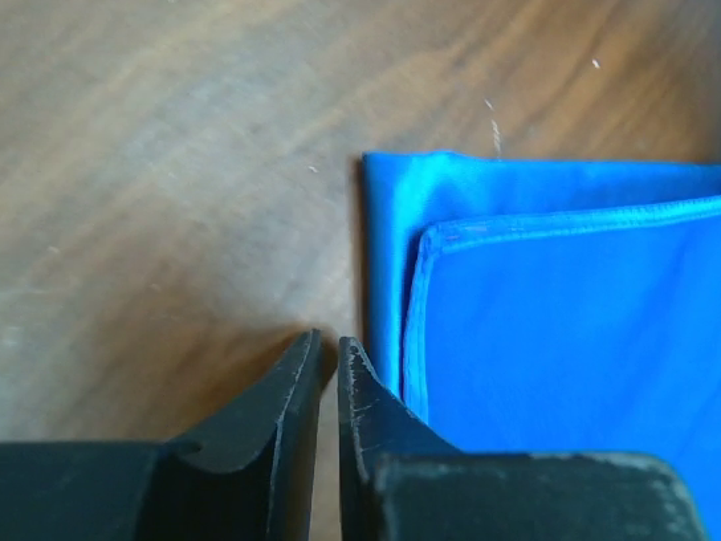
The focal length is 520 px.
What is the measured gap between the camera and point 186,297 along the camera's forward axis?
0.14 meters

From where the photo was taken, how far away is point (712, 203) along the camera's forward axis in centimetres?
21.4

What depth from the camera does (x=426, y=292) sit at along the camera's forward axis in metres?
0.16

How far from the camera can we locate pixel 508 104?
0.576ft

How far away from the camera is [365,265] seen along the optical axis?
15.8 centimetres

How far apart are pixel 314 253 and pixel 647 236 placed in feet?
0.45

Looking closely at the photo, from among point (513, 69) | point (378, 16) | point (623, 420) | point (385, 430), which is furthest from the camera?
point (623, 420)

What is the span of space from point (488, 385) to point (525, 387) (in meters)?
0.02

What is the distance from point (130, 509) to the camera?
0.118 feet

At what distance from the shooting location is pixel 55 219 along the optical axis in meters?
0.12

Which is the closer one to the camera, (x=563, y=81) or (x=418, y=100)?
(x=418, y=100)

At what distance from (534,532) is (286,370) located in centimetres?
8.5

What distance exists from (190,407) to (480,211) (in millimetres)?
107

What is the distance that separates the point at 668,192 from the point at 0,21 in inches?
8.91

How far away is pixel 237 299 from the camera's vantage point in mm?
144

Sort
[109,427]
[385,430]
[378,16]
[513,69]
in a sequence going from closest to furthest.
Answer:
[385,430]
[109,427]
[378,16]
[513,69]

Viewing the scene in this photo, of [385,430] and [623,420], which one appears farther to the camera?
[623,420]

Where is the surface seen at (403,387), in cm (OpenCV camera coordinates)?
(1.4, 3.7, 16.3)

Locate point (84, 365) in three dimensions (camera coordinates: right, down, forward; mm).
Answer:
(-70, 24, 130)

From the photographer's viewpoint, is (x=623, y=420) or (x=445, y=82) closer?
(x=445, y=82)

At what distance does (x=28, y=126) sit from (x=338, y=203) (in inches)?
3.20

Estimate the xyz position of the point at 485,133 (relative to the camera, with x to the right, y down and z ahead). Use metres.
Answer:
(0.042, -0.046, 0.173)

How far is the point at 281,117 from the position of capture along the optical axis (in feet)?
0.48
